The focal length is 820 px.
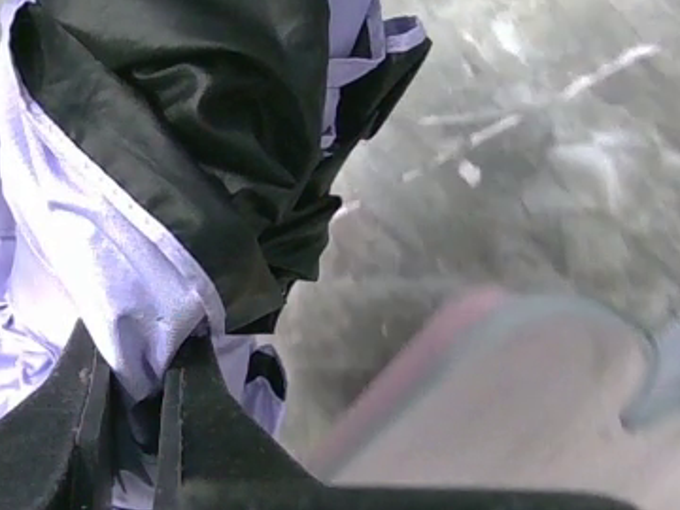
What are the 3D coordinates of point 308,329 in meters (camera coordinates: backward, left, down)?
(-0.301, 0.012, 0.027)

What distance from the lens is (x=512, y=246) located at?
0.275m

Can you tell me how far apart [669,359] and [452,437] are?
7.1 cm

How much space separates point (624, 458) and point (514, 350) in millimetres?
45

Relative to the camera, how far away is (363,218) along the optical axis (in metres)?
0.288

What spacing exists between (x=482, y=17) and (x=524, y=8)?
0.012m

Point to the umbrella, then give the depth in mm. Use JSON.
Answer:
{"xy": [178, 125], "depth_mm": 111}

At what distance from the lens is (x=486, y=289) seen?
0.280m

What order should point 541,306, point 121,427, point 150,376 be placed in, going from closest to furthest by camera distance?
point 121,427
point 150,376
point 541,306

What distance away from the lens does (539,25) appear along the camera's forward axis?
10.31 inches

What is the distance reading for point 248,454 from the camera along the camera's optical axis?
8.6 cm

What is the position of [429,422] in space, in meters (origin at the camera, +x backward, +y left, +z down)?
(-0.293, -0.029, 0.057)

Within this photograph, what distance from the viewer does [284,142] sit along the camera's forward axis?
0.386 ft

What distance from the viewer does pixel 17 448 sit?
8.2cm

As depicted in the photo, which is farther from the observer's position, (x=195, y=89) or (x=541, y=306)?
(x=541, y=306)

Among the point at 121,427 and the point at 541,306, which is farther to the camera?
the point at 541,306

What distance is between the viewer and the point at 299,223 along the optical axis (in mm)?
134
